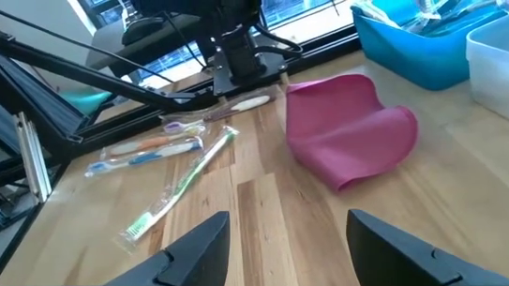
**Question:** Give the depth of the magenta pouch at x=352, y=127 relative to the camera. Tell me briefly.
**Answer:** Somewhere near 31.2 centimeters.

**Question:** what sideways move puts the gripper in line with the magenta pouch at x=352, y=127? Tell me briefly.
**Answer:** Estimate: 8.0 centimeters right.

